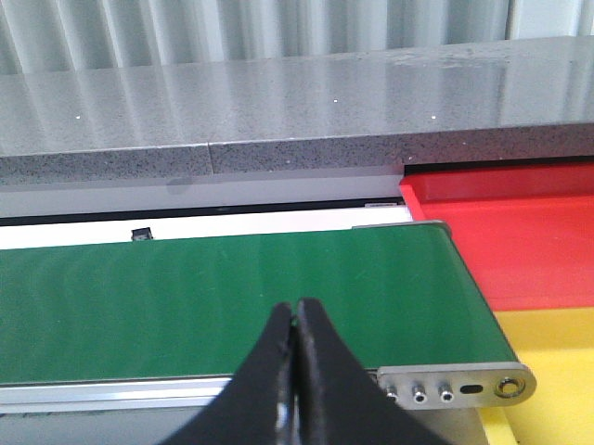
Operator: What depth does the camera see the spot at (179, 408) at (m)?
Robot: 0.255 metres
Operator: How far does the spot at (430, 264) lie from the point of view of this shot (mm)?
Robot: 324 millimetres
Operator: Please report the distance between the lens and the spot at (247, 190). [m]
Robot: 0.566 metres
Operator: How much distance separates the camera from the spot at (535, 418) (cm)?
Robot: 28.5 centimetres
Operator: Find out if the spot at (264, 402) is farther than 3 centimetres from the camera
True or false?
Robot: true
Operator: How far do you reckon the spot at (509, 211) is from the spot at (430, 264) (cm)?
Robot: 24.2 centimetres
